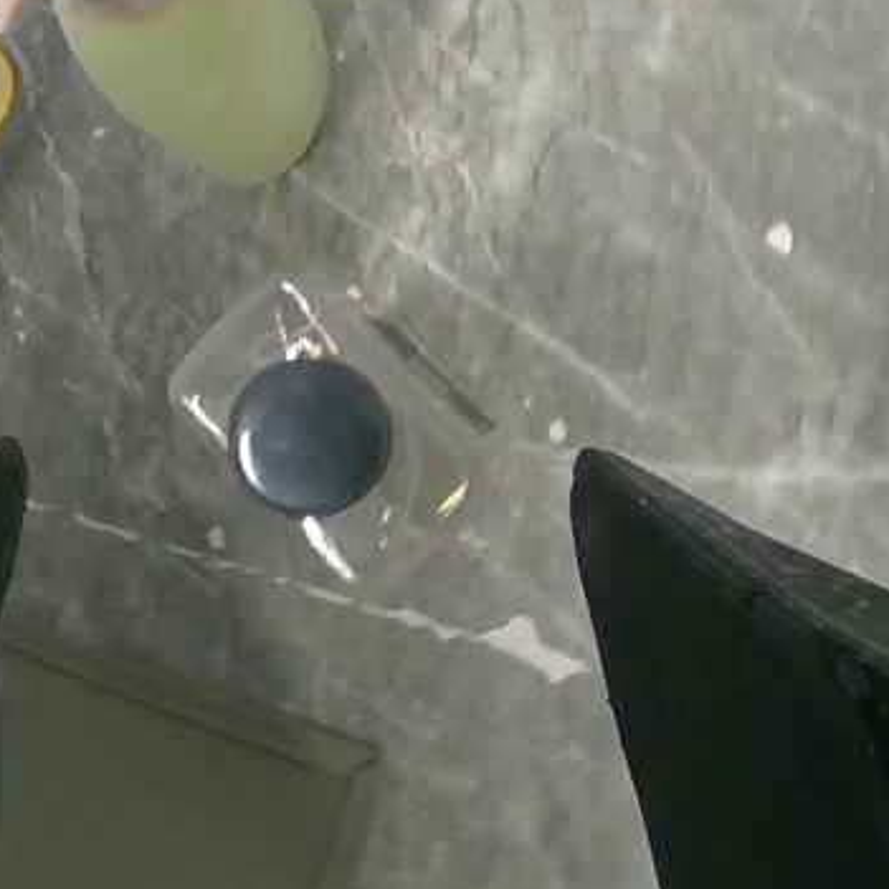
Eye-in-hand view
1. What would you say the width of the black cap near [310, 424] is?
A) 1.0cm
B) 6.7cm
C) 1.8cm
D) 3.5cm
D
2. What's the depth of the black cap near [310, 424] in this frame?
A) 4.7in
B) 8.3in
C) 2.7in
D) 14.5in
B
